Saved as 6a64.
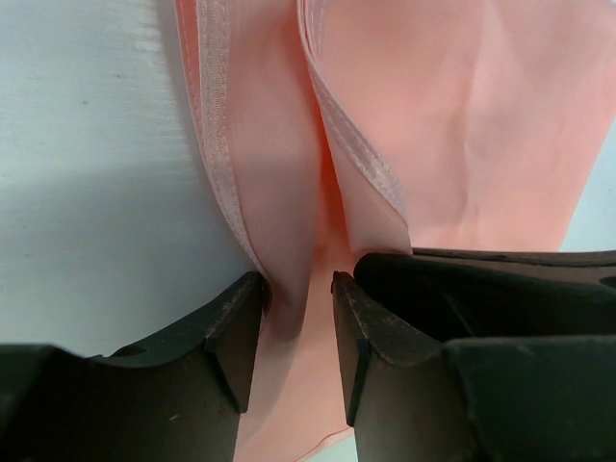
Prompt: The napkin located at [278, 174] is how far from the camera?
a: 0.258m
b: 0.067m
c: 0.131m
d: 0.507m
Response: c

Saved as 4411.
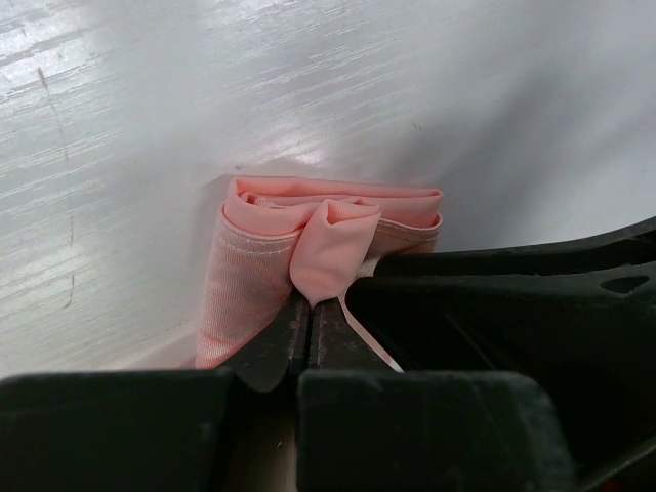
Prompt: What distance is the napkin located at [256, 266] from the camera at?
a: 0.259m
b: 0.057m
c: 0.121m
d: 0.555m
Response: c

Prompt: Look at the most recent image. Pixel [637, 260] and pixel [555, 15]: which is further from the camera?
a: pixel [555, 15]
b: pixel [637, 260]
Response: a

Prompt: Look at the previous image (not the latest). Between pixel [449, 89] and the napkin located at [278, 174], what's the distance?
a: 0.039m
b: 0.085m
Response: b

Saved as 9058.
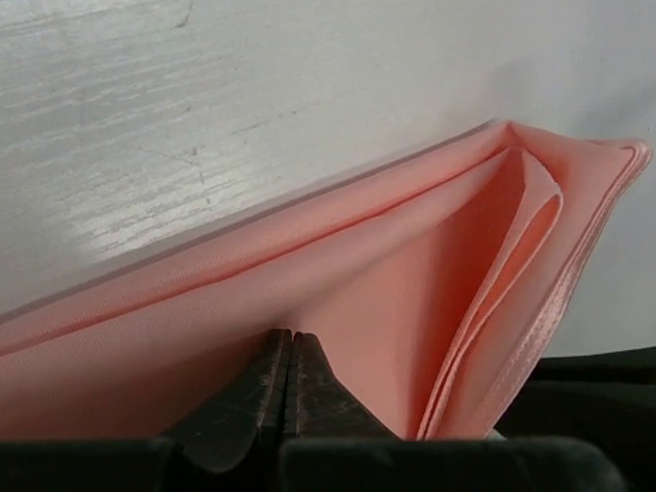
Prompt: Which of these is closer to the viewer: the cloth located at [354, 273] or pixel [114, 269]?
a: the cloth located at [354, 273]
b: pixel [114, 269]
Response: b

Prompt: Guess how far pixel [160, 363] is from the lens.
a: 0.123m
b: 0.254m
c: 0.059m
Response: a

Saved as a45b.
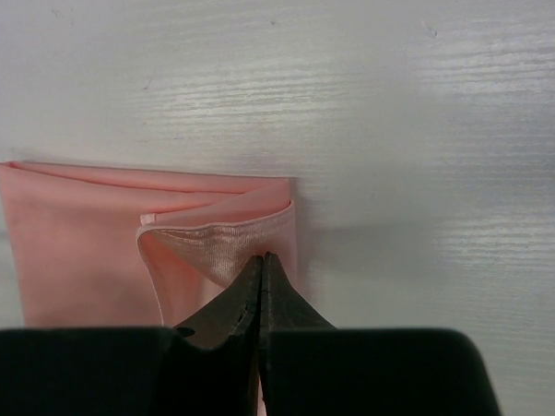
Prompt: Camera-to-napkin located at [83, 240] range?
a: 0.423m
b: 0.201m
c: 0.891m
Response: b

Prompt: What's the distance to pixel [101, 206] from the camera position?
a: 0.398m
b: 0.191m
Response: b

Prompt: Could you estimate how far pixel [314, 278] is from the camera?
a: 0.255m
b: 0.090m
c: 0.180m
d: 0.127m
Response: c

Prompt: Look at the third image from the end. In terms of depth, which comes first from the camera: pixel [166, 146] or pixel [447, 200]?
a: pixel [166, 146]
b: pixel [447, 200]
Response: a

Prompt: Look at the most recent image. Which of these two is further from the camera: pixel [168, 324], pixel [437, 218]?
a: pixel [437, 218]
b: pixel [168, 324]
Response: b

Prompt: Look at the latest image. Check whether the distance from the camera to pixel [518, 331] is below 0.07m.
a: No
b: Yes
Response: a

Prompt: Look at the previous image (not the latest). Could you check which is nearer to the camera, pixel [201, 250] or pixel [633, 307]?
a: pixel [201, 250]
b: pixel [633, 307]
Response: a

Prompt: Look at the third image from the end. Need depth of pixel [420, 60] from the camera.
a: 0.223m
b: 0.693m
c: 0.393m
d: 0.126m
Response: d

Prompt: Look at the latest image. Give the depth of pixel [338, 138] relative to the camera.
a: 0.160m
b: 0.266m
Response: a

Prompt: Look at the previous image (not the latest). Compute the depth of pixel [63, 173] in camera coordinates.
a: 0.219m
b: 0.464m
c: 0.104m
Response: c

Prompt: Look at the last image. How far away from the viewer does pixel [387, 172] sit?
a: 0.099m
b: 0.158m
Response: b

